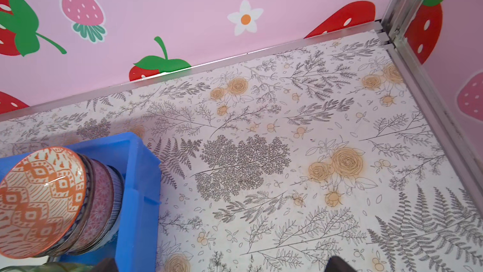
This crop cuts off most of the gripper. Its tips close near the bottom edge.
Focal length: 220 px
How far laterally do the gripper fingers have to travel to be aligned with the orange patterned bowl at (40,194) (millimetres)?
left 236 mm
In this picture, how far from the camera is the orange patterned bowl at (40,194) (millimetres)?
285 mm
